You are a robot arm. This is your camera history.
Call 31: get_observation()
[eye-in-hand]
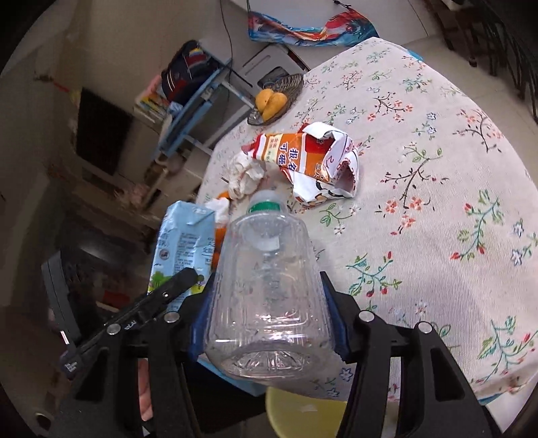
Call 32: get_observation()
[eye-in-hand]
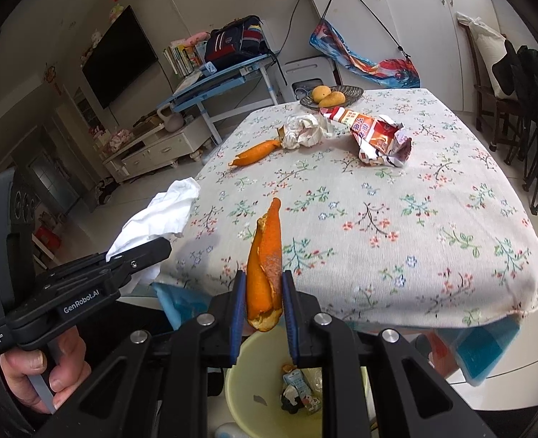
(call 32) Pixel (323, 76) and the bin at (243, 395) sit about 55.7 inches from each other.
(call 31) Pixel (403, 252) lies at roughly 4.4 inches from the camera.
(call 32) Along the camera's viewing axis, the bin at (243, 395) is 11.1 inches out.
